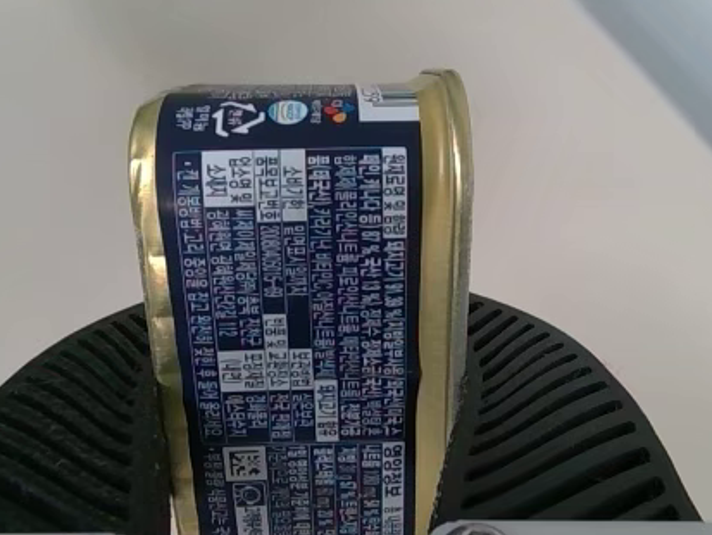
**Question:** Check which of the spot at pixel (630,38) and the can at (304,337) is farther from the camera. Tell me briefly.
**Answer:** The spot at pixel (630,38) is the more distant one.

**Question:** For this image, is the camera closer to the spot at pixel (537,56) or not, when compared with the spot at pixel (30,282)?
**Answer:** no

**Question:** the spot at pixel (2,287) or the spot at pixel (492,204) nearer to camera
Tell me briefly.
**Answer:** the spot at pixel (2,287)

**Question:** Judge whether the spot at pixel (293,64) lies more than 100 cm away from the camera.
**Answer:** no

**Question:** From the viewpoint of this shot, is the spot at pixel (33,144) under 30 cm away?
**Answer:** no

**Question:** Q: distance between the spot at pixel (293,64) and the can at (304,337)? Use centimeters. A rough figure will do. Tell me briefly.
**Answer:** Somewhere around 35 cm.

